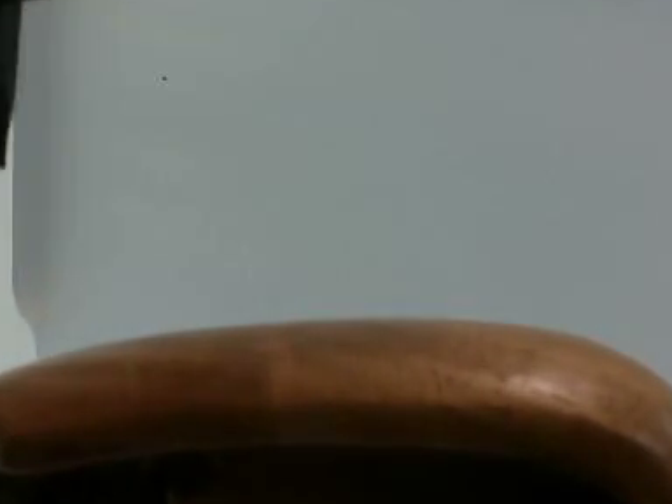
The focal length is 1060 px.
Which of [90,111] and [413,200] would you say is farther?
[90,111]

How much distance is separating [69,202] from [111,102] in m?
0.072

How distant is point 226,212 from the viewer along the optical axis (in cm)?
59.4

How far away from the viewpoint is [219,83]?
0.571 meters

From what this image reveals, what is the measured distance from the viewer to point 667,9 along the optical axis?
489 millimetres

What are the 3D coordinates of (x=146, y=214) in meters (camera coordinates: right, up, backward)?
(-0.110, 0.022, -0.614)

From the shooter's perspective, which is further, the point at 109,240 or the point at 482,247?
the point at 109,240

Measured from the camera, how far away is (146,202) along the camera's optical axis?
61.1cm

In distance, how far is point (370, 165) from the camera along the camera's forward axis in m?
0.556

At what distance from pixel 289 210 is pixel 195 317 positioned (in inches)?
3.73

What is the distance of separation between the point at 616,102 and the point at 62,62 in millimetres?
302

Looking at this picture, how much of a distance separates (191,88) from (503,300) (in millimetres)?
201

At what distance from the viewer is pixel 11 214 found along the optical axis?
2.001 ft

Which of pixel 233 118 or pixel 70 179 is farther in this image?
pixel 70 179

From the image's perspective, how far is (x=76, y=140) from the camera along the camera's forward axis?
0.615 meters

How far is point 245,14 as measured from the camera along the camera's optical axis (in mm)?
554

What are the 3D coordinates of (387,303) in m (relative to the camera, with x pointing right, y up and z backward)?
(0.028, -0.028, -0.577)

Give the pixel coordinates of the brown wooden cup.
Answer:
(305,485)
